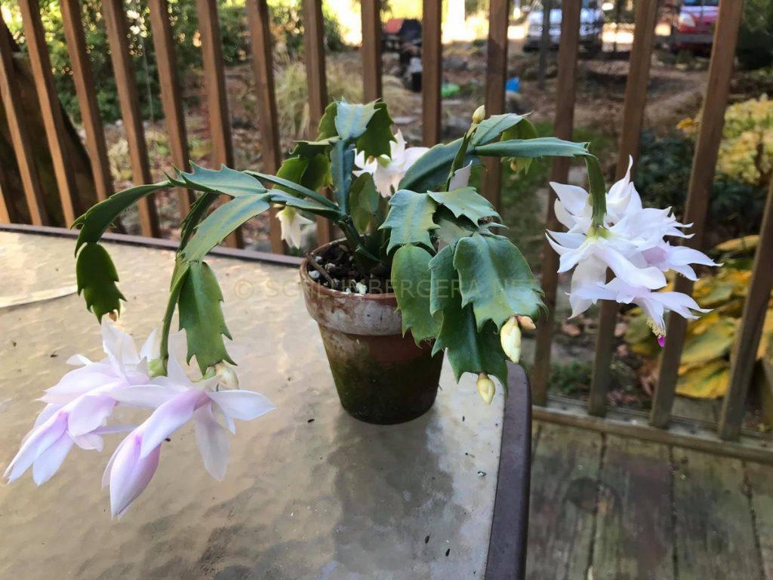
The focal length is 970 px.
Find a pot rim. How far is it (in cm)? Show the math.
Pixel: (338, 292)
Edge pixels: (300, 263), (393, 300)
Apparent size = sqrt((393 - 300)**2 + (300 - 263)**2) = 100 px
Actual size ~ 6.0 cm
Depth = focal length * actual size / apparent size = 970 * 6.0 / 100 = 58.2 cm
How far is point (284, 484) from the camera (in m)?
0.59
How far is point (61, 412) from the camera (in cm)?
49.6
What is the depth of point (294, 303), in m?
0.82
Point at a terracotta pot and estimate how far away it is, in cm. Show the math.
Pixel: (372, 353)
Edge pixels: (303, 260), (420, 415)
Apparent size = sqrt((420 - 303)**2 + (415 - 260)**2) = 194 px
Actual size ~ 12.1 cm
Depth = focal length * actual size / apparent size = 970 * 12.1 / 194 = 60.5 cm
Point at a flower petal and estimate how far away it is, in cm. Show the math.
Pixel: (211, 442)
Edge pixels: (201, 405), (221, 480)
Apparent size = sqrt((221 - 201)**2 + (480 - 405)**2) = 78 px
Actual size ~ 4.1 cm
Depth = focal length * actual size / apparent size = 970 * 4.1 / 78 = 51.0 cm
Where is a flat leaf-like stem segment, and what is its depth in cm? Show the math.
Pixel: (202, 316)
Edge pixels: (195, 261), (205, 371)
Apparent size = sqrt((205 - 195)**2 + (371 - 261)**2) = 110 px
Actual size ~ 5.8 cm
Depth = focal length * actual size / apparent size = 970 * 5.8 / 110 = 51.1 cm
